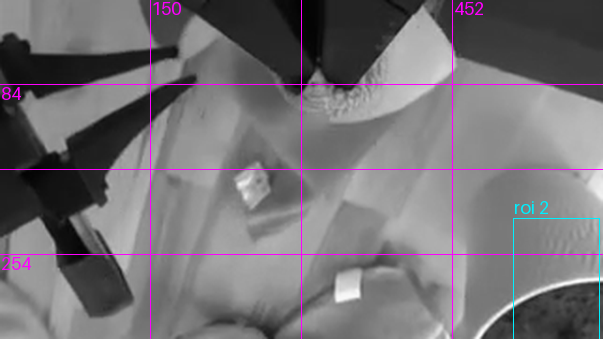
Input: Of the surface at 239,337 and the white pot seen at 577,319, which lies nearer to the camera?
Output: the white pot seen at 577,319
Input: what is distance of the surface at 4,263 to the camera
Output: 51.8 cm
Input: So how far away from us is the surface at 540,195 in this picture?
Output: 37.3 cm
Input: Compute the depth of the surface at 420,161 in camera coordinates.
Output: 42.2 cm
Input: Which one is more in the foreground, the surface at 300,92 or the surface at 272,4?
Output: the surface at 272,4
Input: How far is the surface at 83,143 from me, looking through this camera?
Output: 30.0 cm
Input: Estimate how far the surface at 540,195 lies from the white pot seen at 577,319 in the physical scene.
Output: 8.1 cm
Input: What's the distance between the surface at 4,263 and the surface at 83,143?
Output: 27.1 cm
